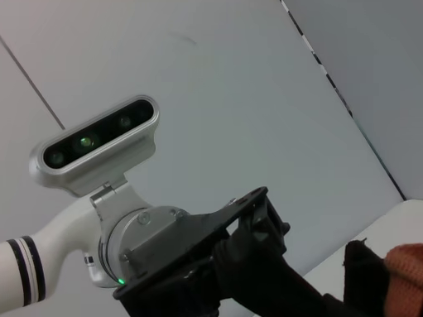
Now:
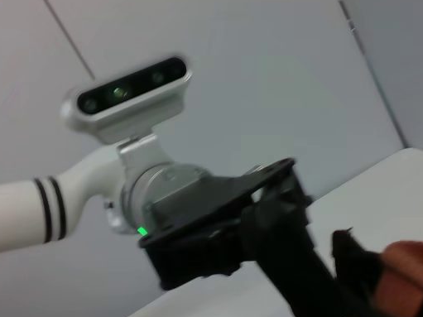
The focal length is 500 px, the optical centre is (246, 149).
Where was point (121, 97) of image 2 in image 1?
[89, 146]
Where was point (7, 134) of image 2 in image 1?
[2, 219]
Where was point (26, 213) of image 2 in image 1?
[2, 277]
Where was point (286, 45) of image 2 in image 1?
[273, 110]
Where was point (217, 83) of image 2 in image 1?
[208, 151]
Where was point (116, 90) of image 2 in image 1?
[83, 140]
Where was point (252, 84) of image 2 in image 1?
[244, 149]
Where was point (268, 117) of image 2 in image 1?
[262, 180]
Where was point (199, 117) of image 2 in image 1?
[193, 186]
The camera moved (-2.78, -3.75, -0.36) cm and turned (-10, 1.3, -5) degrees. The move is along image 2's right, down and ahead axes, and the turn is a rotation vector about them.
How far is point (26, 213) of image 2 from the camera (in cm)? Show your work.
Match in image 1: (2, 277)
Lens distortion: small
Corrected for the turn = (2, 277) rotated by (10, -1.3, 5) degrees = (-12, 166)
Parallax in y = 166 - 213 = -47 px
Pixels from centre = 166 - 149 = 17 px
Depth = (focal length * move down - pixels from centre * move ahead) / parallax = (500 * (-3.75) - 17 * (-0.36)) / (-47) = (-1875 - (-6.12)) / (-47) = -1868.88 / (-47) = 39.8 cm
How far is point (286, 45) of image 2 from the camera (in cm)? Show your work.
Match in image 1: (273, 110)
Lens distortion: small
Corrected for the turn = (273, 110) rotated by (10, -1.3, 5) degrees = (270, 22)
Parallax in y = 22 - 45 = -23 px
Pixels from centre = 22 - 149 = -127 px
Depth = (focal length * move down - pixels from centre * move ahead) / parallax = (500 * (-3.75) - (-127) * (-0.36)) / (-23) = (-1875 - 45.72) / (-23) = -1920.72 / (-23) = 83.5 cm
